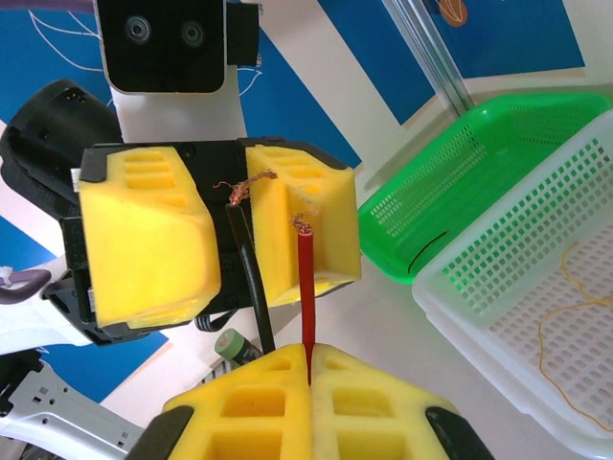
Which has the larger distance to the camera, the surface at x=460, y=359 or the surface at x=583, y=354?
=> surface at x=460, y=359
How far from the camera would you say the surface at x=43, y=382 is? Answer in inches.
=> 15.5
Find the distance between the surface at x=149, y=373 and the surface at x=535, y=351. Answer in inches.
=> 27.7
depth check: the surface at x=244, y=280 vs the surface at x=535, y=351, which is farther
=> surface at x=535, y=351
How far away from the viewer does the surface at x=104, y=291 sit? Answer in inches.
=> 3.2
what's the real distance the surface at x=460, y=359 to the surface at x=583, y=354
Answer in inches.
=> 5.2
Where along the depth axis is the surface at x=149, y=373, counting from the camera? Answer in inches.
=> 30.6
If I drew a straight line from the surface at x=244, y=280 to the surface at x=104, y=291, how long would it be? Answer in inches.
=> 2.9
